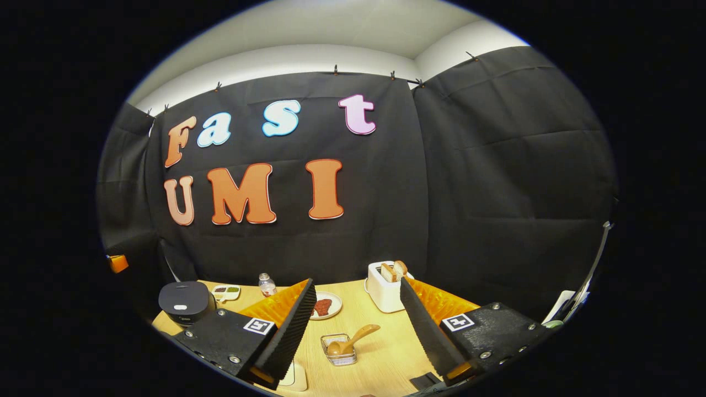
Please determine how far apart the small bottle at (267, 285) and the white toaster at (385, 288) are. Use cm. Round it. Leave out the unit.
42
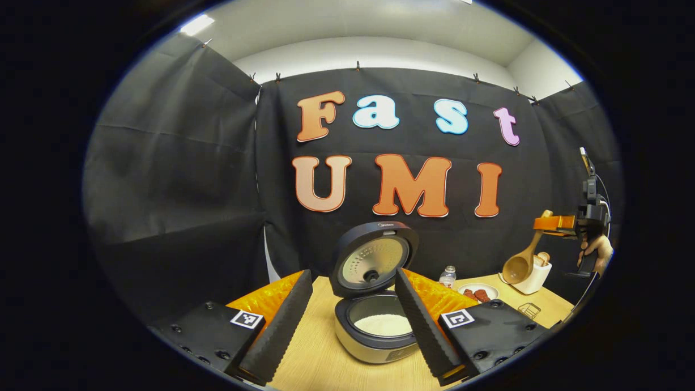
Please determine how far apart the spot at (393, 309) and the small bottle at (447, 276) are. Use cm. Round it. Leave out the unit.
24
